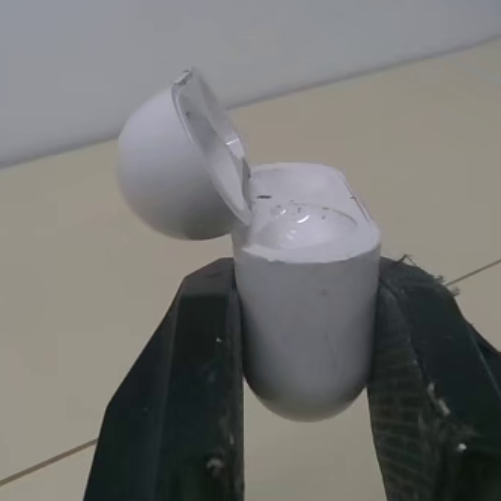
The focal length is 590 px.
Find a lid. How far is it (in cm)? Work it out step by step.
Pixel: (184, 170)
Edges: (141, 105), (228, 232)
Size in the image = sqrt((228 - 141)^2 + (232 - 105)^2) = 154 px
Physical size: about 2.0 cm
Distance from the camera = focal length * physical size / size in the image = 590 * 2.0 / 154 = 7.7 cm
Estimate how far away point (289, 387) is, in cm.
8.1
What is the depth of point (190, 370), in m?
0.065
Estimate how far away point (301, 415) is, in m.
0.085
